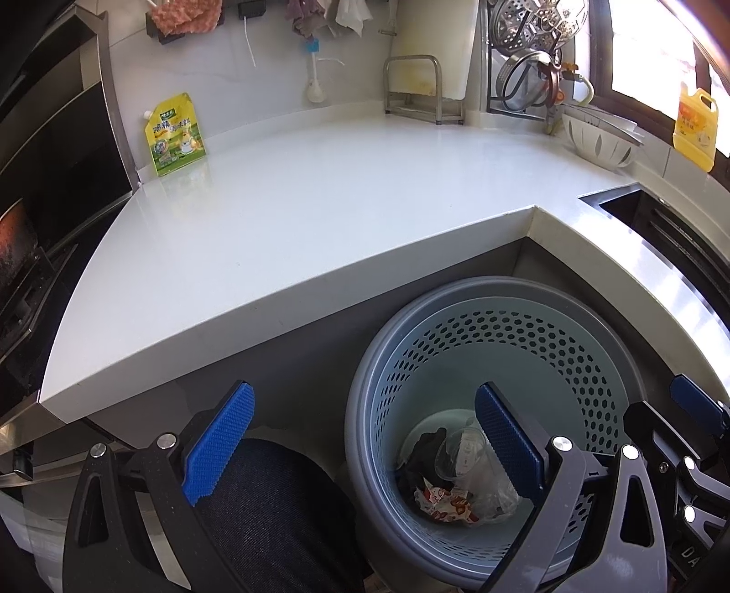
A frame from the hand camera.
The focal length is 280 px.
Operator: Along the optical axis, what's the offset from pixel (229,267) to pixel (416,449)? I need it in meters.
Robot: The extra depth of pixel (416,449) over pixel (229,267) is 0.141 metres.
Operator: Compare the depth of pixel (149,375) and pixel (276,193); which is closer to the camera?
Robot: Comparing pixel (149,375) and pixel (276,193), the smaller distance from the camera belongs to pixel (149,375).
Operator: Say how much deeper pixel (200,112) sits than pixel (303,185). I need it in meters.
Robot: Along the optical axis, pixel (200,112) is offset behind pixel (303,185) by 0.173 metres.
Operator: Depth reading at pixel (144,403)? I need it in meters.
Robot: Pixel (144,403) sits 0.157 metres from the camera.
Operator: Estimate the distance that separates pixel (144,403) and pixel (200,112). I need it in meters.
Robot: The vector from pixel (144,403) to pixel (200,112) has a length of 0.624 metres.
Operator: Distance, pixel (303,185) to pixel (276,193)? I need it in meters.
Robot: The estimated distance from pixel (276,193) to pixel (303,185) is 0.030 metres.
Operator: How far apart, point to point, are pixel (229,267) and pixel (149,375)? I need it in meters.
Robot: As the crow flies, pixel (229,267) to pixel (149,375) is 0.096 metres.
